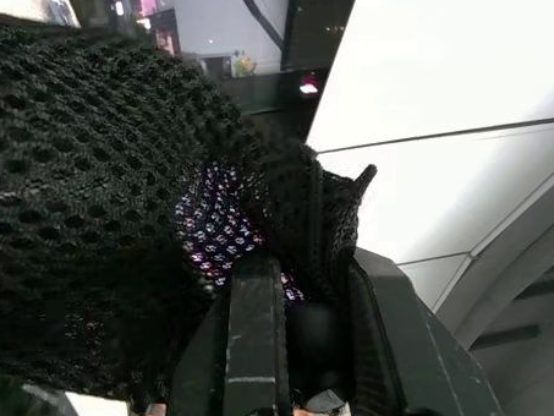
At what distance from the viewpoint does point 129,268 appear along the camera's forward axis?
0.09 m

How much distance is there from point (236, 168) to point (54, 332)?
51mm

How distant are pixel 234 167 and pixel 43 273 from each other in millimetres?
48

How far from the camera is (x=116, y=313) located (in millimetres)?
95

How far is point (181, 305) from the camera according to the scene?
0.10 m

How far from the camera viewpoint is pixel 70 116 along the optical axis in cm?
8.5

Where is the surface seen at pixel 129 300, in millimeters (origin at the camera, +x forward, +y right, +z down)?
(96, -30, 19)

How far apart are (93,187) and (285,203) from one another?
1.50 inches

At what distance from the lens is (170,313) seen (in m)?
0.10

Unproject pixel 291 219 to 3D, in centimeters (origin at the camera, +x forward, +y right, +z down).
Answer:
(9.8, 0.3, 0.2)

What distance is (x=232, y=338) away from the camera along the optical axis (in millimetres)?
69

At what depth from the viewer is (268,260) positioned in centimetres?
8.7

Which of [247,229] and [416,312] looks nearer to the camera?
[416,312]

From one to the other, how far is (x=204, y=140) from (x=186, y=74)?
1.7cm

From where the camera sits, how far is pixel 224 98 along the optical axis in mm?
117

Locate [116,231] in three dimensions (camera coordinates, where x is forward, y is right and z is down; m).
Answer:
(0.088, -0.030, 0.004)

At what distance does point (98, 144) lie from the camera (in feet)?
0.29

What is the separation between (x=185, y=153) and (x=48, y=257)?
40mm
